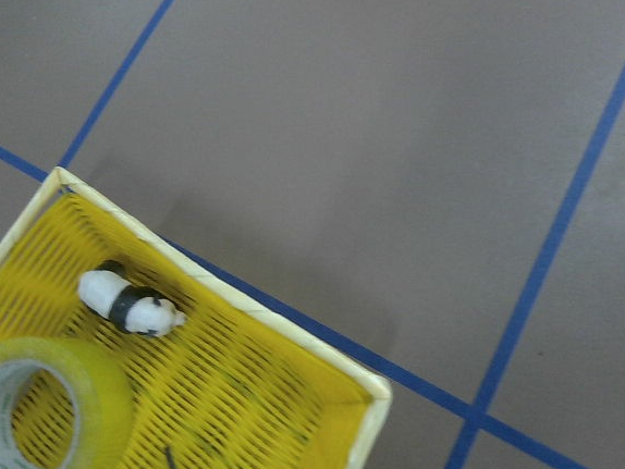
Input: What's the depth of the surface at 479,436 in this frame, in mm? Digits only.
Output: 324
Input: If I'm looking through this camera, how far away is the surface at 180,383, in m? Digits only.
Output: 0.372
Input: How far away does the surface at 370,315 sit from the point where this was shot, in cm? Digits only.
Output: 36.1
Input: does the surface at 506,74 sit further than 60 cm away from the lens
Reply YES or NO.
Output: NO.
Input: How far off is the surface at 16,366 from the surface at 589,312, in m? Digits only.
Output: 0.390
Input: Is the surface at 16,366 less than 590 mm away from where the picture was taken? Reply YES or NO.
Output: YES.
